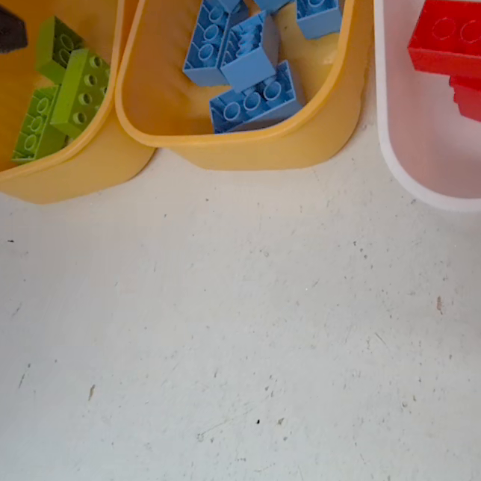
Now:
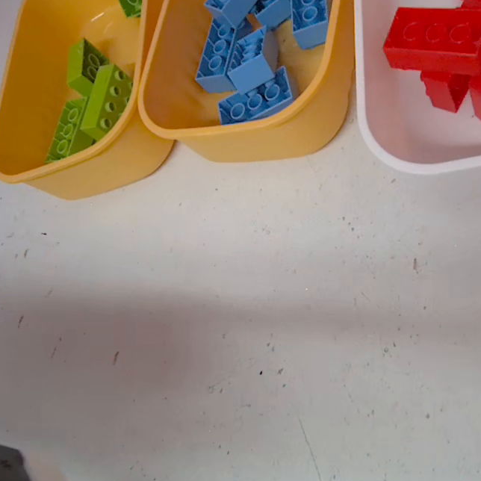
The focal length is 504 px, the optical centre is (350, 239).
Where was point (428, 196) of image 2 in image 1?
[454, 223]
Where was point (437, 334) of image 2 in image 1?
[465, 390]
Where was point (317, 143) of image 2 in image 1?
[324, 152]
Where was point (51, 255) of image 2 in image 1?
[19, 267]
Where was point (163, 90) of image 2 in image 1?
[144, 84]
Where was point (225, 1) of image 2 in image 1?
out of view
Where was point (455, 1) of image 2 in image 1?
out of view
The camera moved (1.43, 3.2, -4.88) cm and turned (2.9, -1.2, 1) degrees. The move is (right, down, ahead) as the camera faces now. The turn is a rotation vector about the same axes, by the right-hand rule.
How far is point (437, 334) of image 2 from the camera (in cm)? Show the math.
In image 1: (465, 390)
Lens distortion: small, but non-square pixels can throw off triangulation
Estimated depth ≈ 31.0 cm
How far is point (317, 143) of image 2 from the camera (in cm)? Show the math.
In image 1: (324, 152)
Lens distortion: small, but non-square pixels can throw off triangulation
Estimated depth ≈ 37.2 cm
